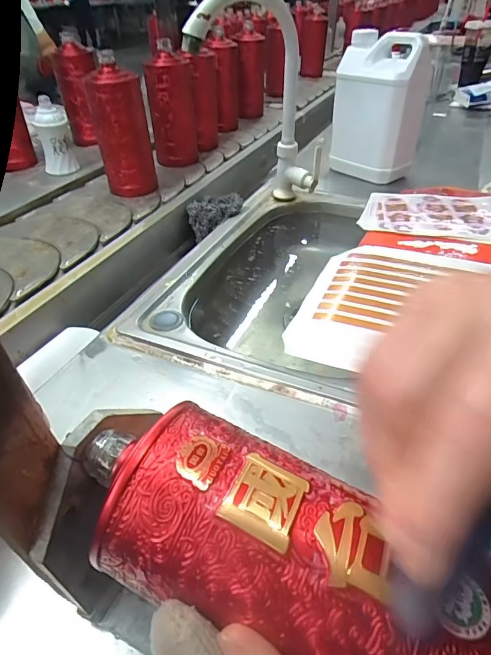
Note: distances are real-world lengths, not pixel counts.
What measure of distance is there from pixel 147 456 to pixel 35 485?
0.212 ft

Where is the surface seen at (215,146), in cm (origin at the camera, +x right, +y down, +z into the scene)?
(-6.6, -40.2, 90.1)

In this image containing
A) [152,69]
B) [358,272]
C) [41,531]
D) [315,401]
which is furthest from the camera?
[152,69]

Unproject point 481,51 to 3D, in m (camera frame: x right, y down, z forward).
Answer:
(0.838, -0.980, 1.443)

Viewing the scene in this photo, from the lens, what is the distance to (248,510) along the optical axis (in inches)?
6.23

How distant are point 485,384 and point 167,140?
31.19 inches

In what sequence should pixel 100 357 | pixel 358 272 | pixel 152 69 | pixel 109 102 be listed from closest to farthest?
pixel 100 357, pixel 358 272, pixel 109 102, pixel 152 69

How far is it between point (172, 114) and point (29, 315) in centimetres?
49.4

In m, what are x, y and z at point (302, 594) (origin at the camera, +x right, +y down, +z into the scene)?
(0.020, 0.096, 0.145)

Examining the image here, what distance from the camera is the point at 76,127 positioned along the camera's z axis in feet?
2.976

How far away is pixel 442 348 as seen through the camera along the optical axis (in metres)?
0.130

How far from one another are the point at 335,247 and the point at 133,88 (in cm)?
40.1

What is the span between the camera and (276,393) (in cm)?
38.9

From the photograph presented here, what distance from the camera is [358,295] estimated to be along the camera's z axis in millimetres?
483

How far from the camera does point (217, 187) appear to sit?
0.880m

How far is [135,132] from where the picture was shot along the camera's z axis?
0.633m

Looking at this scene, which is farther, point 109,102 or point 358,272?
point 109,102

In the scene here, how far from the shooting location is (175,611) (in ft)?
0.495

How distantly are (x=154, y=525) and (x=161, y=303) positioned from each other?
371 mm

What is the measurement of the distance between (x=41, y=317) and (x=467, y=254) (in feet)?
1.802

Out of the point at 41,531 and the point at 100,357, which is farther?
the point at 100,357

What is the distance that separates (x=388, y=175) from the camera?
2.557 feet
